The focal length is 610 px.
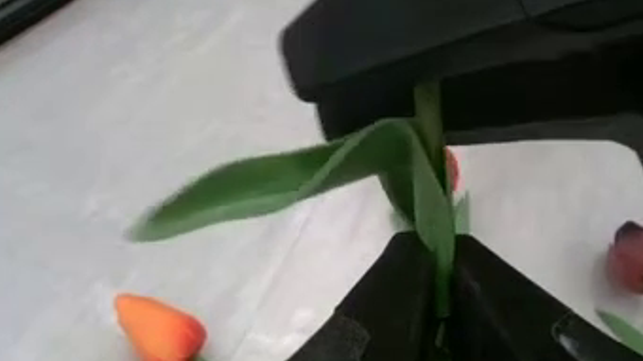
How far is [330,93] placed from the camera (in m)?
0.092

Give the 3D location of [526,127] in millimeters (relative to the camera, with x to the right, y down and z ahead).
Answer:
(39, -10, 112)

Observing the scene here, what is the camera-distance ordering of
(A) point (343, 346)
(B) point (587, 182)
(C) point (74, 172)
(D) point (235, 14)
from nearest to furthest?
(A) point (343, 346) → (C) point (74, 172) → (B) point (587, 182) → (D) point (235, 14)

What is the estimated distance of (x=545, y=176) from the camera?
0.420m

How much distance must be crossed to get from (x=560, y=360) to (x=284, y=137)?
0.366 m

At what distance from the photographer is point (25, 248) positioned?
1.131 feet

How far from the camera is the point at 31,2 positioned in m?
0.471

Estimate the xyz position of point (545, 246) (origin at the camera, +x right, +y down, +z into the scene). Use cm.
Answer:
(14.3, 4.2, 37.9)

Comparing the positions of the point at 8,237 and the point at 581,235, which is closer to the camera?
the point at 8,237

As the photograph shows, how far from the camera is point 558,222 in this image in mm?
394

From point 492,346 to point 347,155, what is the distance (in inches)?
1.63

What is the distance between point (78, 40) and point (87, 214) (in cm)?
16.8

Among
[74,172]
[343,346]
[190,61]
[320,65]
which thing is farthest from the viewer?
[190,61]

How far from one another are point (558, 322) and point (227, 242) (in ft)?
0.986

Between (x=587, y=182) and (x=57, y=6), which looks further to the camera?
(x=57, y=6)

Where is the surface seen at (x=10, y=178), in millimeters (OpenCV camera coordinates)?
(-180, -2, 375)

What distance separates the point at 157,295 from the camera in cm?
33.3

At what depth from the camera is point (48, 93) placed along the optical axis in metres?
0.426

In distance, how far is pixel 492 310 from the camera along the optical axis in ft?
0.244

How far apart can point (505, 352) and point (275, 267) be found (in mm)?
290

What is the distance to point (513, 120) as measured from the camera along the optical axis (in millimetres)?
110

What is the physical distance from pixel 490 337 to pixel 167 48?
1.441ft
